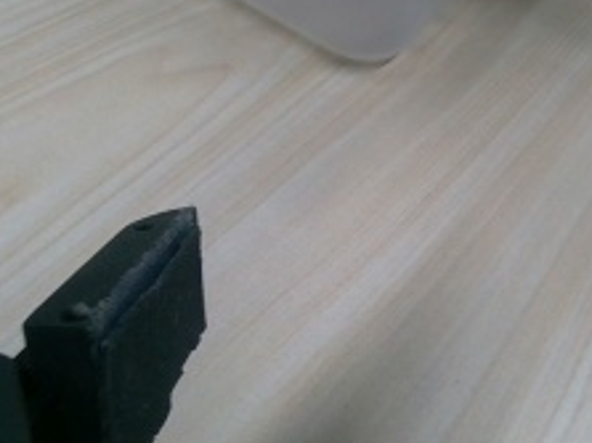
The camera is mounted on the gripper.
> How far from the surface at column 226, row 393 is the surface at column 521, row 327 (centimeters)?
8.6
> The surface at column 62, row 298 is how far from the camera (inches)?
2.9
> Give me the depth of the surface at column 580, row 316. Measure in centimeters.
16.8
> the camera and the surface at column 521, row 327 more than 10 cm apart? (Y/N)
Y
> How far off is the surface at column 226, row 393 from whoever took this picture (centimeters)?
14.6
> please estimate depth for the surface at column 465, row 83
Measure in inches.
8.7
